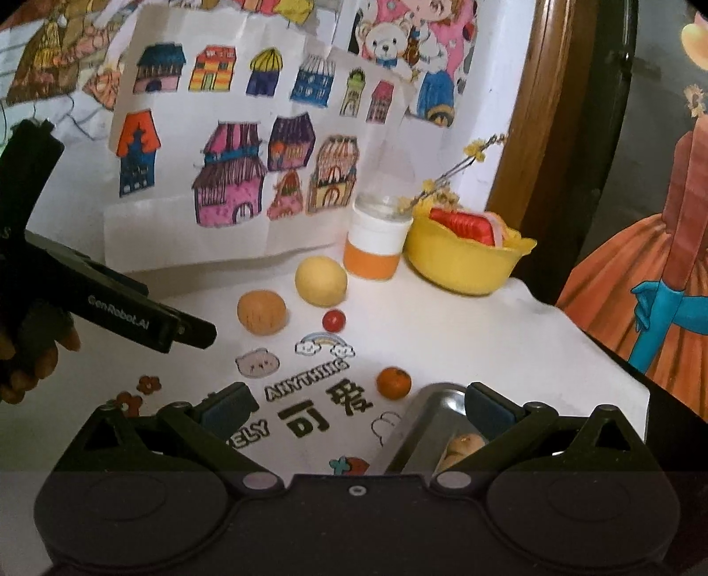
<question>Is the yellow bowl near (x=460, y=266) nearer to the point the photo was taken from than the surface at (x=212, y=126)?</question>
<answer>no</answer>
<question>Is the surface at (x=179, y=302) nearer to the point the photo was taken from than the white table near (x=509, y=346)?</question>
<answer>yes</answer>
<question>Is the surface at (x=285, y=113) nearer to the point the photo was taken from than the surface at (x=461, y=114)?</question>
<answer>yes</answer>
